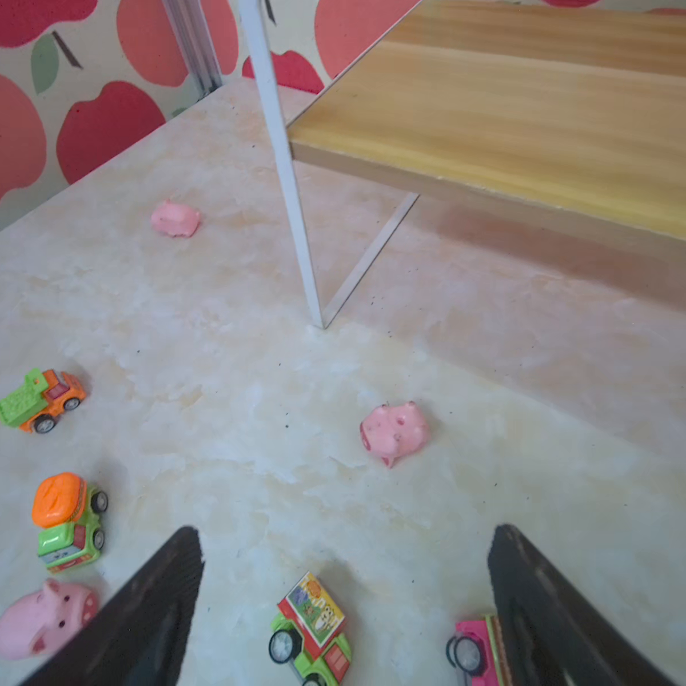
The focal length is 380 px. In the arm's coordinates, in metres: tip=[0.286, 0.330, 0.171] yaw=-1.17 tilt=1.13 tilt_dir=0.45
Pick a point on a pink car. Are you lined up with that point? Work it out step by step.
Pink car: pixel (473, 651)
Going straight down, the gripper lands at: (373, 601)
Gap right in the image ≈ 0.047 m
Gap up in the image ≈ -0.021 m
Image right, in the arm's axes = (cos(yaw), sin(yaw)) = (cos(-1.17), sin(-1.17)) = (0.390, -0.921)
Image up, in the arm's axes = (-sin(yaw), cos(yaw)) = (0.921, 0.390)
Move = gap right * image right + gap up * image up = 0.047 * (0.390, -0.921) + (-0.021) * (0.921, 0.390) = (-0.001, -0.051) m
Target = tip + move = (0.286, 0.330) + (-0.001, -0.051) = (0.285, 0.279) m
Length of the move = sqrt((-0.001)^2 + (-0.051)^2) = 0.051 m
Lined up (within 0.02 m)? 0.051 >= 0.02, so no
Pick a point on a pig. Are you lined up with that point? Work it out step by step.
Pig: pixel (394, 437)
Going straight down, the gripper lands at: (373, 601)
Gap right in the image ≈ 0.019 m
Gap up in the image ≈ 0.079 m
Image right, in the arm's axes = (cos(yaw), sin(yaw)) = (cos(-1.17), sin(-1.17)) = (0.390, -0.921)
Image up, in the arm's axes = (-sin(yaw), cos(yaw)) = (0.921, 0.390)
Move = gap right * image right + gap up * image up = 0.019 * (0.390, -0.921) + 0.079 * (0.921, 0.390) = (0.080, 0.013) m
Target = tip + move = (0.286, 0.330) + (0.080, 0.013) = (0.366, 0.343) m
Length of the move = sqrt(0.080^2 + 0.013^2) = 0.081 m
Lined up (within 0.02 m)? 0.081 >= 0.02, so no
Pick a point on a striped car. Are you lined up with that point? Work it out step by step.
Striped car: pixel (313, 630)
Going straight down, the gripper lands at: (373, 601)
Gap right in the image ≈ -0.031 m
Gap up in the image ≈ -0.013 m
Image right, in the arm's axes = (cos(yaw), sin(yaw)) = (cos(-1.17), sin(-1.17)) = (0.390, -0.921)
Image up, in the arm's axes = (-sin(yaw), cos(yaw)) = (0.921, 0.390)
Move = gap right * image right + gap up * image up = -0.031 * (0.390, -0.921) + (-0.013) * (0.921, 0.390) = (-0.024, 0.023) m
Target = tip + move = (0.286, 0.330) + (-0.024, 0.023) = (0.262, 0.353) m
Length of the move = sqrt((-0.024)^2 + 0.023^2) = 0.033 m
Lined up (within 0.02 m)? 0.033 >= 0.02, so no
